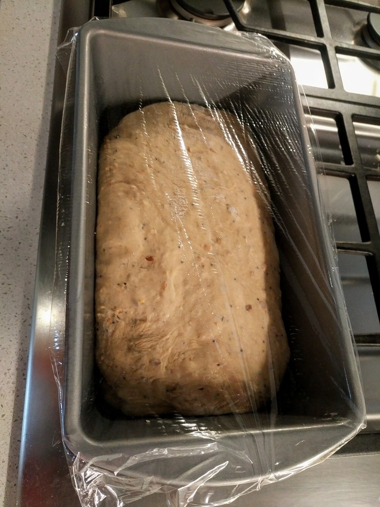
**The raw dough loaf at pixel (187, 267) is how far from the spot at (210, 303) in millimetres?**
24

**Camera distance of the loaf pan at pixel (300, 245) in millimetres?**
282

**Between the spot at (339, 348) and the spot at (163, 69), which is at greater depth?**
spot at (163, 69)

